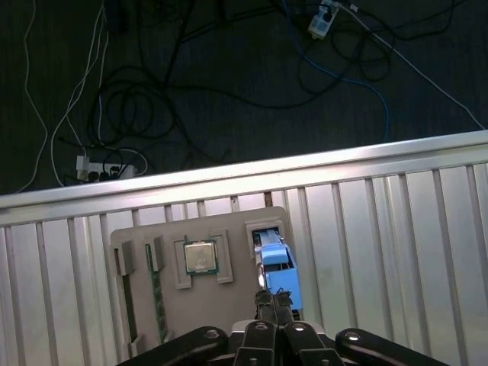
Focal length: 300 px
Suppose you trimmed away the right half of the picture. Would most of the power strip at (107, 168) remain? Answer: yes
Which sits closer to the frame's left border: the CPU at (200, 257) or the disk at (276, 260)? Answer: the CPU
Reading the photo right to left like a line of Arabic text, do you come to the green RAM stick at (156, 298) after or before the photo's centre? Answer: after
A robot computes the horizontal offset from the disk at (276, 260) to the CPU at (200, 257) in image pixels, with x increasing rightward. Is that offset negative or positive? Answer: negative
Suppose the power strip at (107, 168) and the CPU at (200, 257) were shifted, keeping their distances from the camera, so it looked straight through both. Which would be at the back, the power strip at (107, 168) or the CPU at (200, 257)? Answer: the power strip
If you stood in front of the camera, facing it, which way, right or left, would you turn your head to look straight at the green RAM stick at (156, 298)? Answer: right
